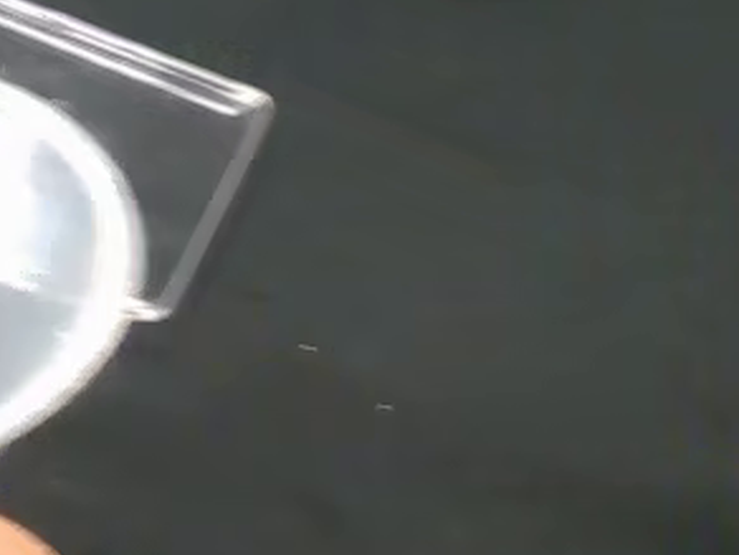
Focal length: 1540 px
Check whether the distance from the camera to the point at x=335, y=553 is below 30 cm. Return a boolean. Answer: false
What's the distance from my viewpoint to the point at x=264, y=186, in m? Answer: 0.457 m
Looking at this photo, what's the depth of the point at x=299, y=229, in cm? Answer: 45.0 cm
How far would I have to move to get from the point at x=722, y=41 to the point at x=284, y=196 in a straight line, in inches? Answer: 7.4 in
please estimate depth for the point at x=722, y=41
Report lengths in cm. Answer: 55.1 cm
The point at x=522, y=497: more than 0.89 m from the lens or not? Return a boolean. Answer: false
